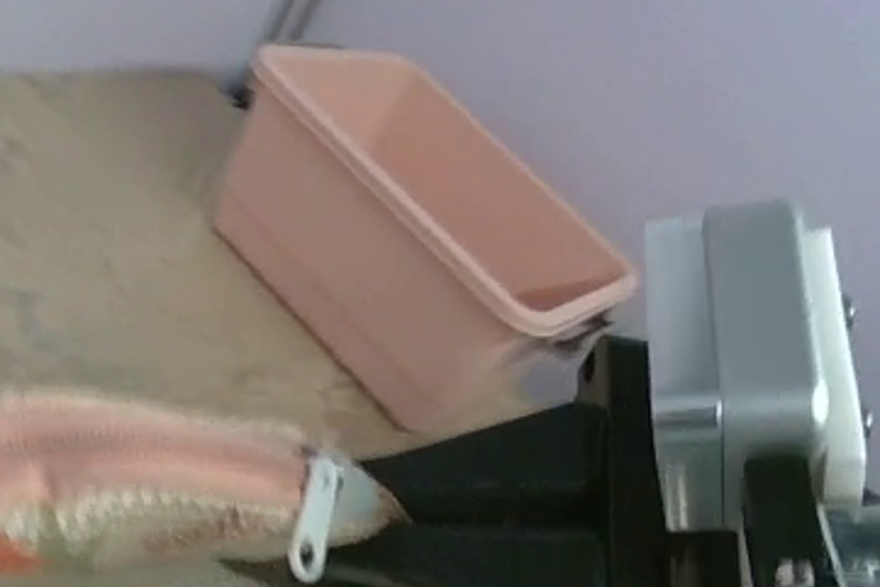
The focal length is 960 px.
Q: 40 cm: is the rigid pink plastic tub wider than that? (Y/N)
A: N
